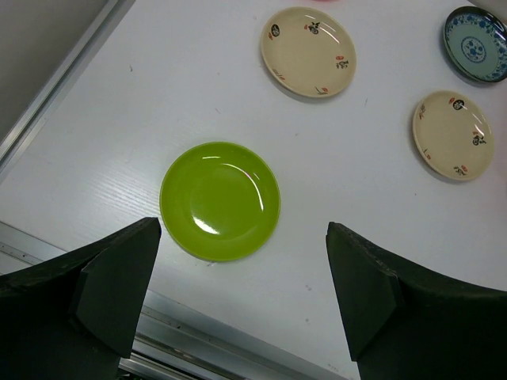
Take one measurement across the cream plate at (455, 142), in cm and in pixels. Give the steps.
Actual size ≈ 15.1 cm
Edges: (432, 94), (474, 178)
Size in pixels = √((474 - 432)² + (178 - 94)²) = 94 px
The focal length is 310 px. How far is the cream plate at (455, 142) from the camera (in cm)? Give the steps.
Depth = focal length × actual size / size in pixels = 310 × 15.1 / 94 = 49.8 cm
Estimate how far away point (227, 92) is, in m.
0.435
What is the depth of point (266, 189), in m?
0.409
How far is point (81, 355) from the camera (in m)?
0.085
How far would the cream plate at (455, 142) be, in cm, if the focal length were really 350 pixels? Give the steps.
Depth = focal length × actual size / size in pixels = 350 × 15.1 / 94 = 56.2 cm
